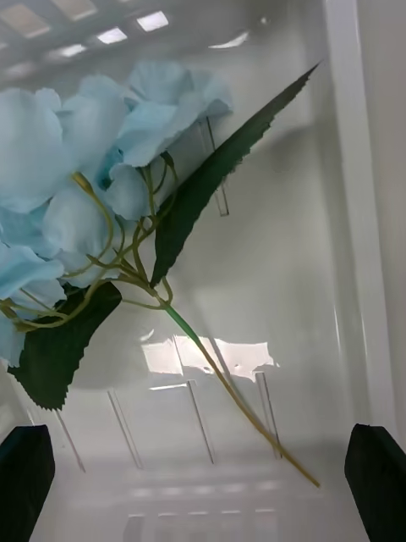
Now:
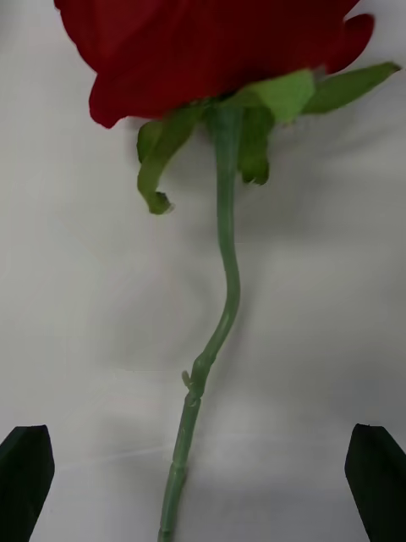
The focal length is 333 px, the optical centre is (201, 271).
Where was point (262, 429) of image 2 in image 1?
out of view
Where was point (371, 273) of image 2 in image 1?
out of view
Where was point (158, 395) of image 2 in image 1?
out of view
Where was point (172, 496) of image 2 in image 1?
out of view
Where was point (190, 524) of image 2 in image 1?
out of view
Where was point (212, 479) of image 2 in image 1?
out of view
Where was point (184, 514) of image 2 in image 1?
out of view
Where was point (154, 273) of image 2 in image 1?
out of view
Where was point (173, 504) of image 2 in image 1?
out of view
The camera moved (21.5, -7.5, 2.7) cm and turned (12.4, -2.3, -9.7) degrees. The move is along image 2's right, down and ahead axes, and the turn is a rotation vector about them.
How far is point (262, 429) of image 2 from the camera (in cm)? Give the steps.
Match in image 1: out of view, so can't triangulate
Depth ≈ 12.1 cm
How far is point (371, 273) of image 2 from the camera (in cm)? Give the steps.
Match in image 1: out of view, so can't triangulate
Depth ≈ 11.0 cm
